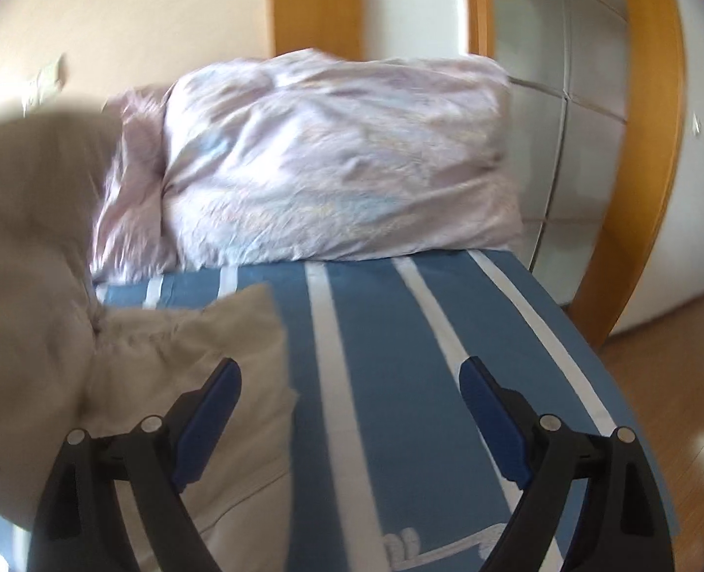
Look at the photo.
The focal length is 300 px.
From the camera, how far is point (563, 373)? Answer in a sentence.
It's 0.277 meters away.
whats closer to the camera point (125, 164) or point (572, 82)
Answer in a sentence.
Point (125, 164) is closest.
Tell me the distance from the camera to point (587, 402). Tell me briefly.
Close to 0.239 meters.
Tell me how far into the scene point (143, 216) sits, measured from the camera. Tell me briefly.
Maybe 0.392 meters.
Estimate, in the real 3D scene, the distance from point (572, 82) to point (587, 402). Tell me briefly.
Straight line: 1.063 meters.
